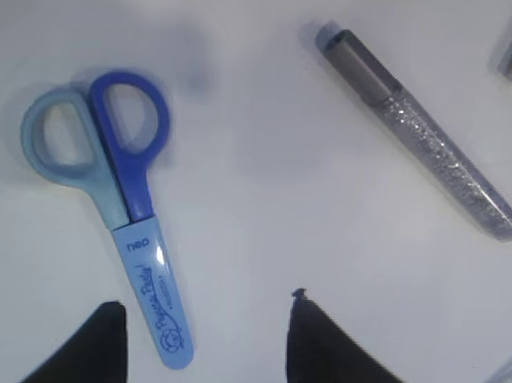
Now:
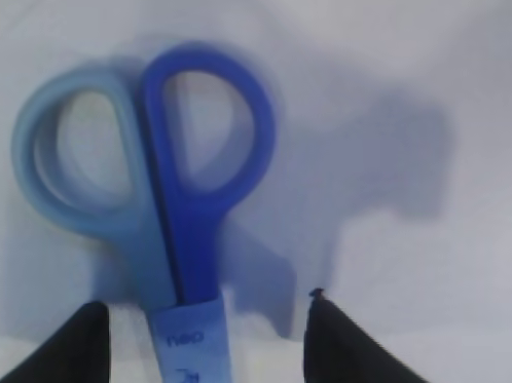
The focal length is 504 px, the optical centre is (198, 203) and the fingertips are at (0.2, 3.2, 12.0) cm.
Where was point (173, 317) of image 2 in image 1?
[128, 231]
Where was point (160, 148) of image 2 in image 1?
[106, 129]
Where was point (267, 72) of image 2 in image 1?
[160, 81]
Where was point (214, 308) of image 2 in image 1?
[152, 222]
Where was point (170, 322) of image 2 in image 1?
[127, 235]
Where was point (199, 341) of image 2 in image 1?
[147, 244]
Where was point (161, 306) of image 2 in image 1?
[120, 225]
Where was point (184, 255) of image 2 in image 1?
[129, 191]
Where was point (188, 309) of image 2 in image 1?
[137, 225]
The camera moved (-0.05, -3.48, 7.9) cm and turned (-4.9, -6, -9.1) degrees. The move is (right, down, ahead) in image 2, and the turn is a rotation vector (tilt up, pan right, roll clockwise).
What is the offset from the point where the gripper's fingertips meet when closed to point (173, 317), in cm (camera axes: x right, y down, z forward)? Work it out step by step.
In image 1: (128, 231)
Lens distortion: small
With the camera's turn undone = (128, 231) rotated by (4.9, 6, 9.1) degrees = (181, 181)
Disparity in y = 181 − 317 = -136 px
Pixels from centre = 181 − 203 = -22 px
Depth = (focal length × move down − pixels from centre × move ahead) ÷ disparity = (504 × (-3.48) − (-22) × 7.9) ÷ (-136) = (-1753.92 − (-173.8)) ÷ (-136) = -1580.12 ÷ (-136) = 11.6 cm
Right of the camera = (x − centre x) × depth ÷ focal length = (173 − 198) × 11.6 ÷ 504 = -0.6 cm
Down from the camera = (y − centre y) × depth ÷ focal length = (317 − 203) × 11.6 ÷ 504 = 2.6 cm
From the fingertips = (right, down, depth) − fingertips = (-0.6, 2.6, 11.6) − (0.2, 3.2, 12.0) = (-0.8, -0.6, -0.4) cm
Between the fingers? yes
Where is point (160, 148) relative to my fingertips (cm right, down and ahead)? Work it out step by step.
In image 1: (106, 129)
Lens distortion: small
With the camera's turn undone = (106, 129) rotated by (4.9, 6, 9.1) degrees = (175, 76)
Disparity in y = 76 − 148 = -72 px
Pixels from centre = 76 − 203 = -127 px
Depth = (focal length × move down − pixels from centre × move ahead) ÷ disparity = (504 × (-3.48) − (-127) × 7.9) ÷ (-72) = (-1753.92 − (-1003.3)) ÷ (-72) = -750.62 ÷ (-72) = 10.4 cm
Right of the camera = (x − centre x) × depth ÷ focal length = (160 − 198) × 10.4 ÷ 504 = -0.8 cm
Down from the camera = (y − centre y) × depth ÷ focal length = (148 − 203) × 10.4 ÷ 504 = -1.1 cm
From the fingertips = (right, down, depth) − fingertips = (-0.8, -1.1, 10.4) − (0.2, 3.2, 12.0) = (-1.0, -4.3, -1.6) cm
Between the fingers? no
